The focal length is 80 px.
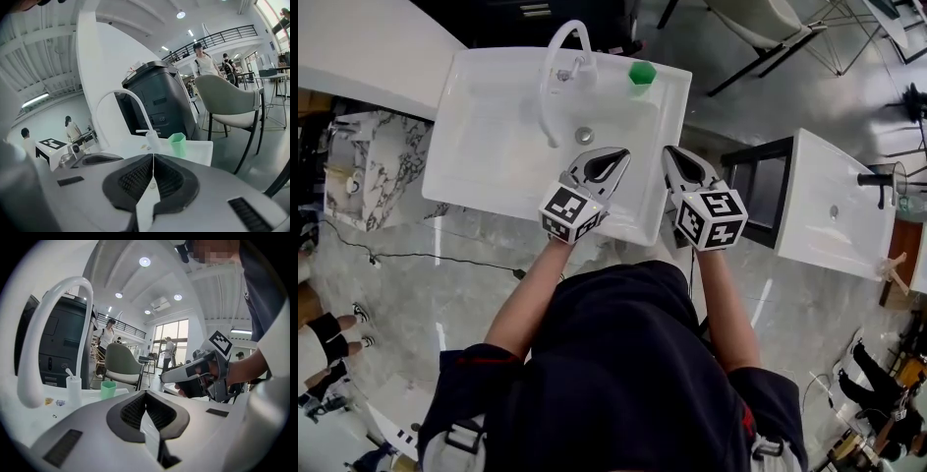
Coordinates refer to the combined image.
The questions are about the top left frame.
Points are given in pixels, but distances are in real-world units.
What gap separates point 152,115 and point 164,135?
0.763 feet

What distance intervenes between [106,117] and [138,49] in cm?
258.7

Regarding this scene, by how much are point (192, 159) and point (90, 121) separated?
179.3cm

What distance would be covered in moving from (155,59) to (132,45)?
1.037m

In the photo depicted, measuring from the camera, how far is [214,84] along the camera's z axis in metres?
0.313

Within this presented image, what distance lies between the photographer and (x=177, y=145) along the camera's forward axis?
26.1 centimetres

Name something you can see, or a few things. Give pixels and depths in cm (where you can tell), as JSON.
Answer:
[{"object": "tall dark machine", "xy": [158, 103], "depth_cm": 65.0}, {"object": "pale upholstered chair", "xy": [227, 101]}, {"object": "railed gallery", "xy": [220, 35]}]

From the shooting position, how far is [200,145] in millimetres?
269

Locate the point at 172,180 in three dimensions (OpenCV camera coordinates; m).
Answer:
(0.026, 0.066, 0.063)

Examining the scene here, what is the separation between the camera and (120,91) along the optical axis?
0.279 m

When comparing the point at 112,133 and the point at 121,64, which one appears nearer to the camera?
the point at 112,133

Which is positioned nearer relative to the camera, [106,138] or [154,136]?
[154,136]

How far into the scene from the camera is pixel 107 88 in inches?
26.74

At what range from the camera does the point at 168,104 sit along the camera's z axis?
2.000 ft

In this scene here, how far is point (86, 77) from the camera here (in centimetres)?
55.7

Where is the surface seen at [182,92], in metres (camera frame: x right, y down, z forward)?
(0.362, -0.230, 0.695)

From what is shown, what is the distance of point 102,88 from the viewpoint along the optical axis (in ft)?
2.120

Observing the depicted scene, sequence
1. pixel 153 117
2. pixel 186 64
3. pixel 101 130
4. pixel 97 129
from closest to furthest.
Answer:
pixel 97 129
pixel 101 130
pixel 153 117
pixel 186 64
